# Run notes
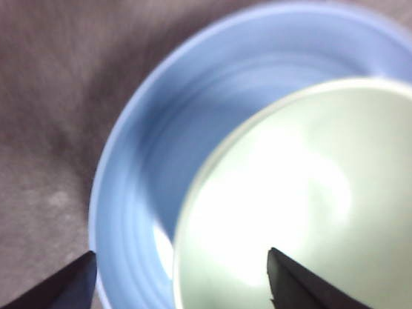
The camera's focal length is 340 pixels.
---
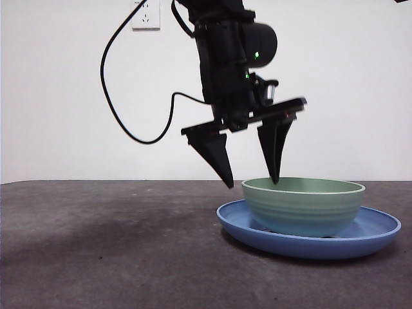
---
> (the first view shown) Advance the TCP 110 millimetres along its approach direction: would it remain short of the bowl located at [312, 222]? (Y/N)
N
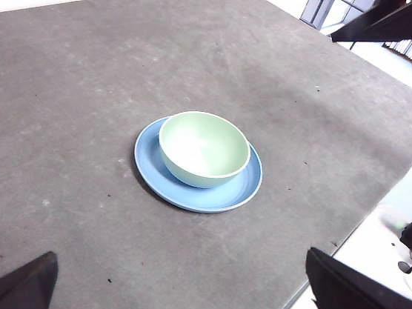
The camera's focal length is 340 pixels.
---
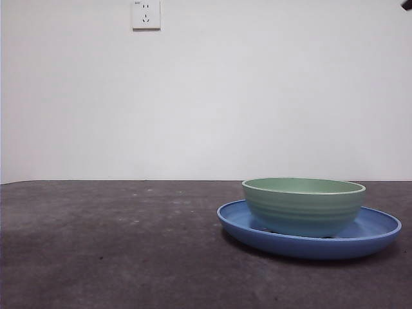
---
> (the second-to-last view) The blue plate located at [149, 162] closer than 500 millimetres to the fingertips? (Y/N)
Y
